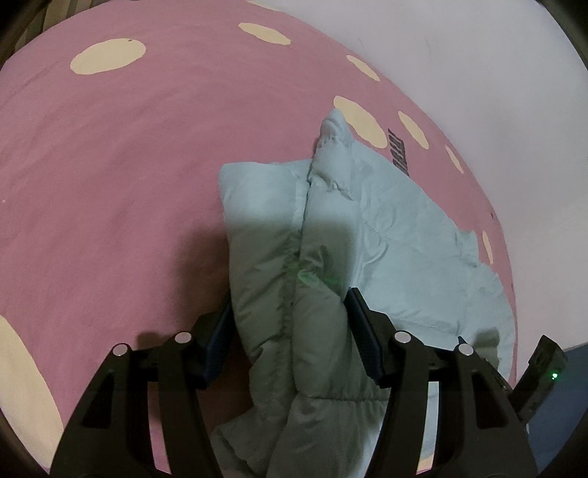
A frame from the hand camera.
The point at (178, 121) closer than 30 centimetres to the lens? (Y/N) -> Y
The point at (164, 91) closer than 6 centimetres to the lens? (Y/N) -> N
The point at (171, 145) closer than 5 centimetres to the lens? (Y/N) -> N
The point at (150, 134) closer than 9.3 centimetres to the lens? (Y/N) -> N
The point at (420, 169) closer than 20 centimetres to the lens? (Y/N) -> N
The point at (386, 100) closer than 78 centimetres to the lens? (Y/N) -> Y
